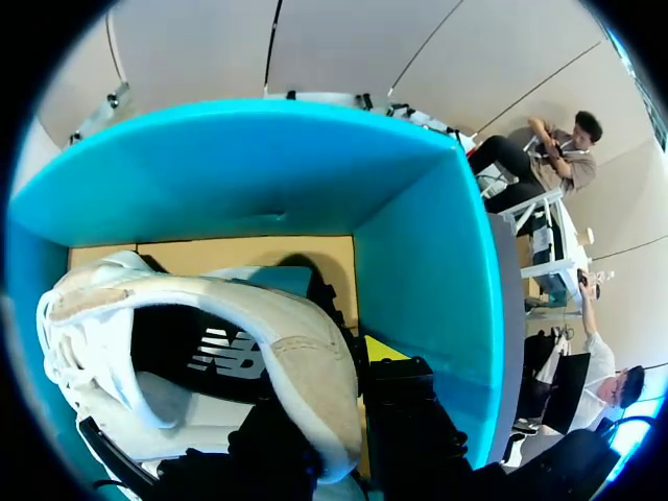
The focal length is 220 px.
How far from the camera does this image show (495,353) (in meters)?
0.064

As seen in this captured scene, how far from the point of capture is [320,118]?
62 millimetres

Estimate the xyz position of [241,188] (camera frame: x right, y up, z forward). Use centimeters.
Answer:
(-5.3, 3.4, 9.7)

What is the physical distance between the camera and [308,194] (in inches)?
4.49

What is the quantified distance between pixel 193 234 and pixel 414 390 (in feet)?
0.589

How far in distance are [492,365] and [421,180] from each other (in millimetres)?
91

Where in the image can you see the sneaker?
(210, 346)

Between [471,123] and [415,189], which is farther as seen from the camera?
[471,123]

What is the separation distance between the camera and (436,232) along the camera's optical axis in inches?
3.72

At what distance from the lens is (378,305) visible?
155 millimetres

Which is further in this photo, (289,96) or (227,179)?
(289,96)

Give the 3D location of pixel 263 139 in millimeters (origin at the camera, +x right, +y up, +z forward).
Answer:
(-31, 42, 67)

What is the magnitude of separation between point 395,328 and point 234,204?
123mm

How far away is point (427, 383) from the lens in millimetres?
74

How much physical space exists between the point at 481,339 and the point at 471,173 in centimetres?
6.7

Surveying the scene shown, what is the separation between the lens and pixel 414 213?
4.31 inches

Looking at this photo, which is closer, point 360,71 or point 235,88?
point 235,88

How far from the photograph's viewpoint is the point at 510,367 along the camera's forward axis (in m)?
0.259
